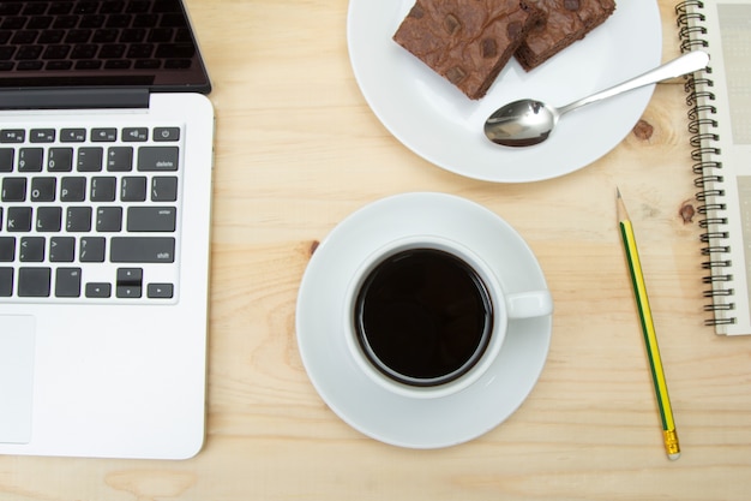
Q1. How wide is the pencil at (x=648, y=334) from the gripper's point of view (cm)?
A1. 0.6 cm

Q2. What would you say the width of the white coffee cup is (cm)?
A2. 9.6 cm

Q3. How long is it, the spoon handle at (x=647, y=78) (cm)?
A3. 10.0 cm

Q4. Do you know how wide the white plate at (x=380, y=400) is (cm)?
A4. 15.3 cm

Q5. Length of the shift key at (x=142, y=250) (cm)?
A5. 4.0 cm

Q6. Give me the range from the camera to the white coffee cup. Measure in cm.
A6. 58.7 cm

